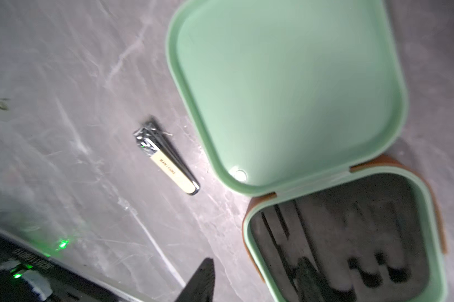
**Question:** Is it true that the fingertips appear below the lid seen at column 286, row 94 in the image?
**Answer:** Yes.

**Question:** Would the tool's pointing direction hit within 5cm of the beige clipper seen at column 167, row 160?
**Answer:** No.

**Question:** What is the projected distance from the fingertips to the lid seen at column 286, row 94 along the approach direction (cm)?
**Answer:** 4.9cm.

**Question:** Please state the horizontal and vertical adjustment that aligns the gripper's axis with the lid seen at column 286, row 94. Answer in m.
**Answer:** Right: 0.023m / up: 0.073m.

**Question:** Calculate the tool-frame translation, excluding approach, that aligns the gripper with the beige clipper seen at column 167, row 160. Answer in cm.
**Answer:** Left: 5.5cm / up: 3.2cm.

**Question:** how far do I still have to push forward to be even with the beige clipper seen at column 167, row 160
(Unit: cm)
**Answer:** 5.5cm.

